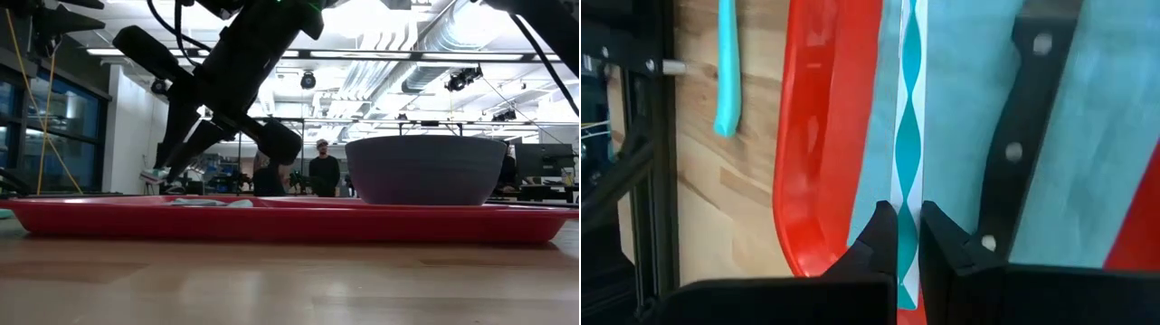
Question: please estimate depth for the black-handled knife seen at <1024, 118>
Give it in cm. Reply in plain English.
Answer: Maybe 11.1 cm.

Question: Checking: how far is the light blue napkin seen at <961, 108> from my camera right now (cm)? Reply in plain English.
Answer: It's about 12.8 cm away.

Question: How far off is the point at <633, 77> from whoever took this picture (cm)? Reply in plain English.
Answer: Estimated at 27.6 cm.

Question: Work out how far the point at <682, 214> is from the camera's viewpoint. Give it in cm. Reply in plain English.
Answer: The camera is 32.4 cm from the point at <682, 214>.

